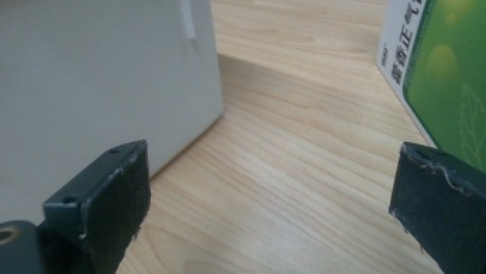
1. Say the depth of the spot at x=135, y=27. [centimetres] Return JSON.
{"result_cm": 13.1}
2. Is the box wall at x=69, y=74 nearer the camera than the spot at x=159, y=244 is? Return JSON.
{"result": true}
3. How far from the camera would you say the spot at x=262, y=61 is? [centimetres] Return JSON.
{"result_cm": 26.8}
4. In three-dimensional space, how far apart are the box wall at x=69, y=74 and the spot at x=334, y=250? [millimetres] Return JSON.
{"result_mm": 132}
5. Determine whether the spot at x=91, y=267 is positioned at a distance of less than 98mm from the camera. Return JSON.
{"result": true}
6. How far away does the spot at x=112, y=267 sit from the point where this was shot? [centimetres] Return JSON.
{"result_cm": 7.2}
